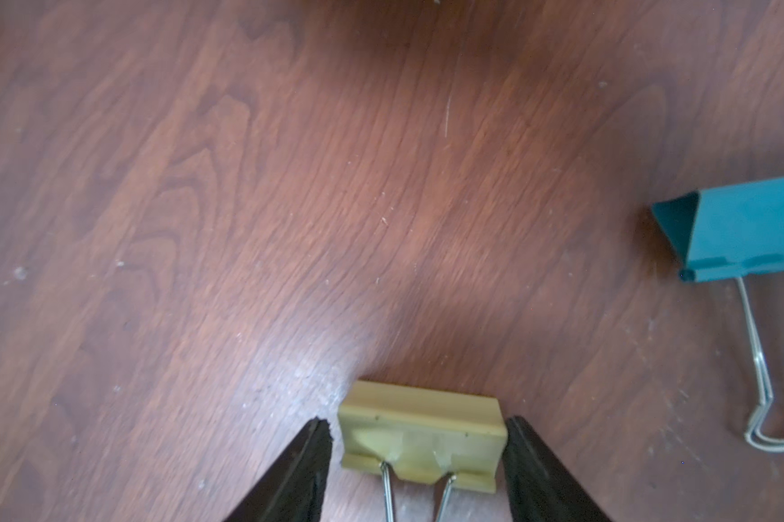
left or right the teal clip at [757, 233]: right
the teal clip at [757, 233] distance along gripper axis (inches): 0.8
